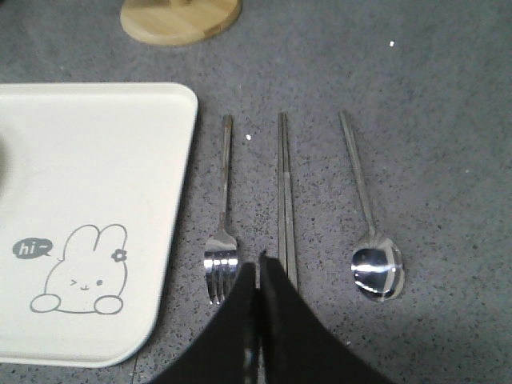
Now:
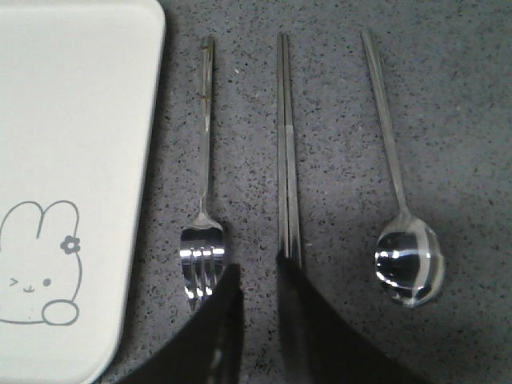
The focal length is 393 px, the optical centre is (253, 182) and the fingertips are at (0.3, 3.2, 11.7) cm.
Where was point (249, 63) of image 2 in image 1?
[257, 132]
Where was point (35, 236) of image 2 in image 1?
[92, 249]
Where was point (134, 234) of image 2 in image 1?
[169, 248]
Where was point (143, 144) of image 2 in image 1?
[178, 185]
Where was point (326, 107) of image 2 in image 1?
[314, 161]
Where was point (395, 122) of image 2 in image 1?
[365, 171]
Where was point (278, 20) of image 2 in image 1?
[279, 105]
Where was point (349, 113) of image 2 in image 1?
[331, 165]
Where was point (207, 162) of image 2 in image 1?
[224, 198]
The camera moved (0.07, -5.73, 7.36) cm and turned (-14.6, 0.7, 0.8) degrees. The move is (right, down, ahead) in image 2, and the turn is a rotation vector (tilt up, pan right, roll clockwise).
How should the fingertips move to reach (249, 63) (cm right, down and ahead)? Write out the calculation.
Match in image 1: (257, 132)
Lens distortion: small
With the camera's turn undone = (257, 132) rotated by (14.6, -0.7, -0.8) degrees = (251, 24)
Disparity in y = 24 - 63 = -39 px
Pixels from centre = 24 - 182 = -158 px
Depth = (focal length * move down - pixels from centre * move ahead) / disparity = (393 * (-5.73) - (-158) * 7.36) / (-39) = (-2251.89 - (-1162.88)) / (-39) = -1089.01 / (-39) = 27.9 cm
Right of the camera = (x - centre x) * depth / focal length = (249 - 253) * 27.9 / 393 = -0.3 cm
Down from the camera = (y - centre y) * depth / focal length = (63 - 182) * 27.9 / 393 = -8.4 cm
Offset = (right, down, depth) - fingertips = (-0.3, -8.4, 27.9) - (0.3, 3.2, 11.7) = (-0.6, -11.6, 16.2) cm
If I closed now, would that point be between the fingertips? no
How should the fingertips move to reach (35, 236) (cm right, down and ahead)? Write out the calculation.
Match in image 1: (92, 249)
Lens distortion: small
With the camera's turn undone = (92, 249) rotated by (14.6, -0.7, -0.8) degrees = (88, 150)
Disparity in y = 150 - 236 = -86 px
Pixels from centre = 150 - 182 = -32 px
Depth = (focal length * move down - pixels from centre * move ahead) / disparity = (393 * (-5.73) - (-32) * 7.36) / (-86) = (-2251.89 - (-235.52)) / (-86) = -2016.37 / (-86) = 23.4 cm
Right of the camera: about -12.8 cm
Down from the camera: about 3.2 cm
Offset = (right, down, depth) - fingertips = (-12.8, 3.2, 23.4) - (0.3, 3.2, 11.7) = (-13.1, 0.0, 11.7) cm
If I closed now, would that point be between the fingertips? no
